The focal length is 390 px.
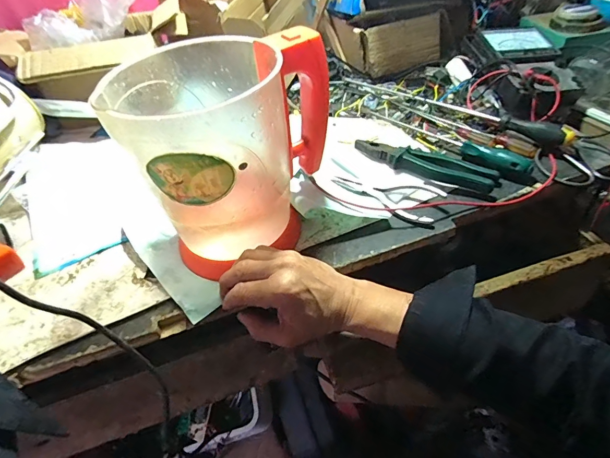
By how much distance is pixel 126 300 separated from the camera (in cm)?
45.1

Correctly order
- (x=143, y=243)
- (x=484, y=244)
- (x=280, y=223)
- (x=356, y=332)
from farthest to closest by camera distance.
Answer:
(x=484, y=244) → (x=143, y=243) → (x=280, y=223) → (x=356, y=332)

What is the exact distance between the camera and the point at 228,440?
2.712 feet

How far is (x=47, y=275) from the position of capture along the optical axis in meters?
0.493

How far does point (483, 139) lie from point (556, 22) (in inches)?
10.50

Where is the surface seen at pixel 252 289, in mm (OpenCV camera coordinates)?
(-52, 59, 387)

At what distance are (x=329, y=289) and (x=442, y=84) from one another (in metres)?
0.471

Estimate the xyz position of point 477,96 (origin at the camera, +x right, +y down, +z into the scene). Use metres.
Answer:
(0.288, -0.222, 0.660)

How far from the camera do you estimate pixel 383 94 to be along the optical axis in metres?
0.699

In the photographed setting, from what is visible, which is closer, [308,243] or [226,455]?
[308,243]

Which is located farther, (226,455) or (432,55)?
(226,455)

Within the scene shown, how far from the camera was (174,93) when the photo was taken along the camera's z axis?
17.59 inches

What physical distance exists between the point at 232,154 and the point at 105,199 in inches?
12.57

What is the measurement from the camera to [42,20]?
0.633 m

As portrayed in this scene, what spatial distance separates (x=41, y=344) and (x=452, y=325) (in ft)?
1.407

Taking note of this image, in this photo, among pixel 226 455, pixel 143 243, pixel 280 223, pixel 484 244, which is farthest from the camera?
pixel 226 455

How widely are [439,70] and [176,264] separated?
0.562m

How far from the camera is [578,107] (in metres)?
0.606

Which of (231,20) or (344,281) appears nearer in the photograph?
(344,281)

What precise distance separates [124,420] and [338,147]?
493 mm

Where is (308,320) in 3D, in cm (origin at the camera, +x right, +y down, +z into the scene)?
(0.3, 9.2, 39.4)

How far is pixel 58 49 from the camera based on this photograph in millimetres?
618

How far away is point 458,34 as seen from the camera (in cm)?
72.6
